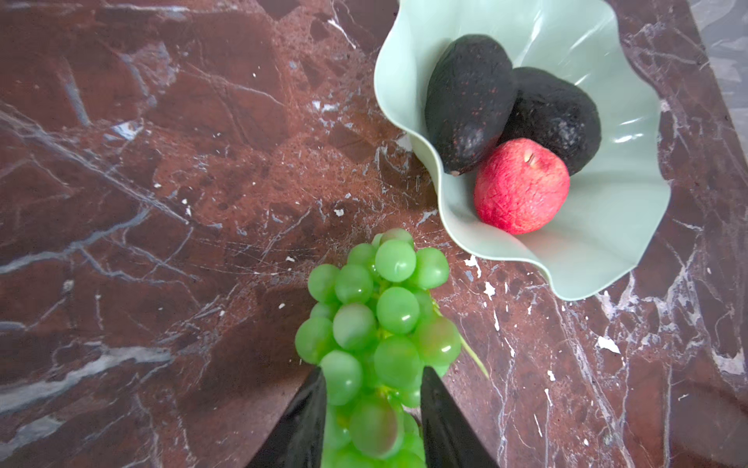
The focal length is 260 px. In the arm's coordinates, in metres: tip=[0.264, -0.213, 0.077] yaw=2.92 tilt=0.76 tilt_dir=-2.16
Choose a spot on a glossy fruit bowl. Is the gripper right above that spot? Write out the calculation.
Glossy fruit bowl: pixel (583, 45)
Spot straight below the gripper: (361, 376)
Error right in the picture ~ 0.185 m
Error up in the picture ~ 0.212 m
Picture right, in the arm's axes = (cos(yaw), sin(yaw)) = (cos(2.92), sin(2.92)) = (-0.976, 0.220)
Picture up, in the arm's axes = (-sin(yaw), cos(yaw)) = (-0.220, -0.976)
Move = error right * picture right + error up * picture up = 0.185 * (-0.976, 0.220) + 0.212 * (-0.220, -0.976) = (-0.227, -0.166) m
Goal = tip + move = (0.264, -0.213) + (-0.227, -0.166) = (0.037, -0.379) m
Distance to move = sqrt((-0.227)**2 + (-0.166)**2) = 0.281 m
Lined up (within 0.02 m)? 0.281 >= 0.02, so no
